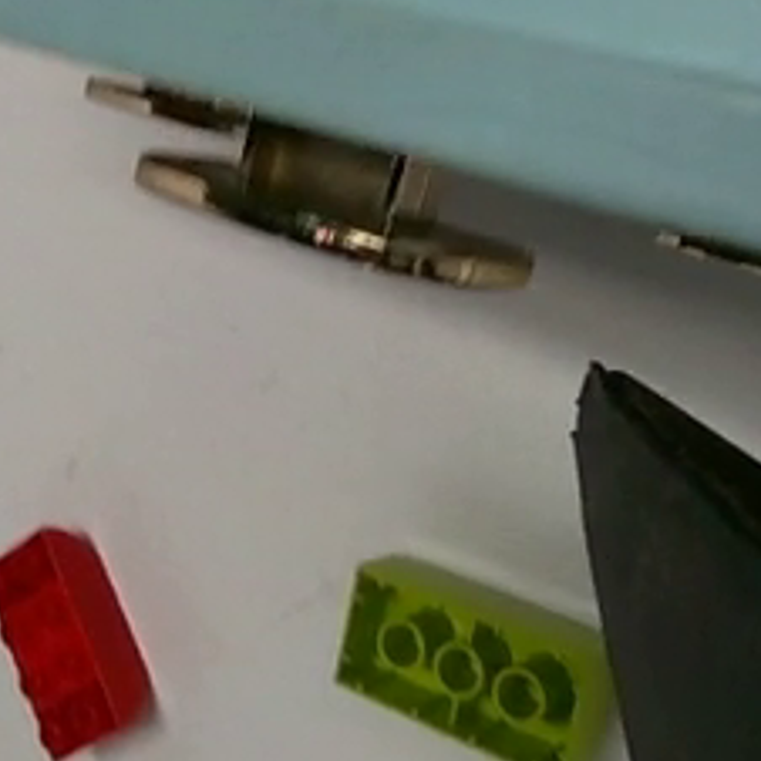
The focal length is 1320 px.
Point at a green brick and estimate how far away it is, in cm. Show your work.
Pixel: (456, 654)
Opposite edges: (448, 733), (504, 592)
Size in pixels = √((504 - 448)² + (733 - 592)²) = 152 px
Real size ≈ 3.6 cm
Distance = focal length × real size / size in pixels = 1320 × 3.6 / 152 = 31.3 cm
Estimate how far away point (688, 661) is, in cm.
10.9
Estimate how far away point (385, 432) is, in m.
0.349
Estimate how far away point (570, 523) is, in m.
0.320
